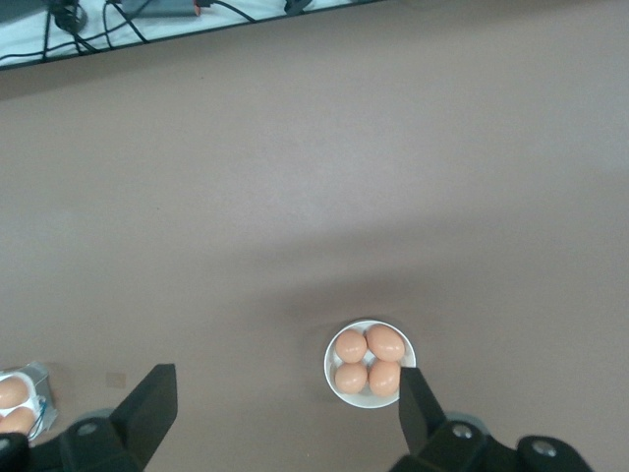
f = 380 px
Let me know whether pixel (x=401, y=217) is farther from the camera than 67 cm. Return a boolean.

False

Find a bowl and give the pixel.

(x=371, y=359)

